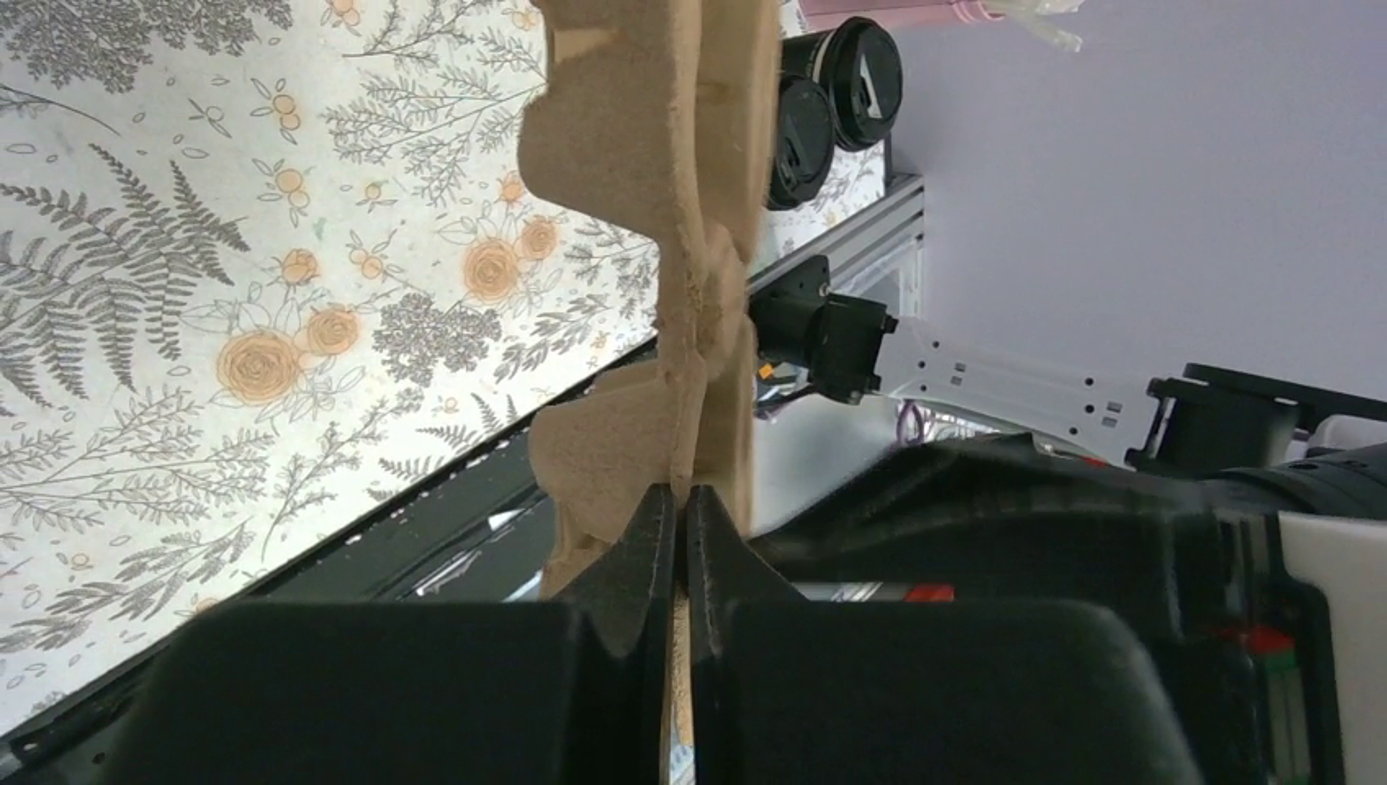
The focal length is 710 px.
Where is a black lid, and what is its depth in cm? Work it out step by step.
Position in the image: (802, 164)
Edge pixels: (798, 204), (810, 80)
Size in pixels = √((810 − 798)² + (204 − 80)²) = 125 px
True size ≈ 7.9 cm
Depth = focal length × true size ÷ size in pixels = 710 × 7.9 ÷ 125 = 44.9 cm
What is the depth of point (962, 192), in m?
0.818
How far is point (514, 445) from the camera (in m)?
0.510
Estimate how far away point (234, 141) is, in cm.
33.9
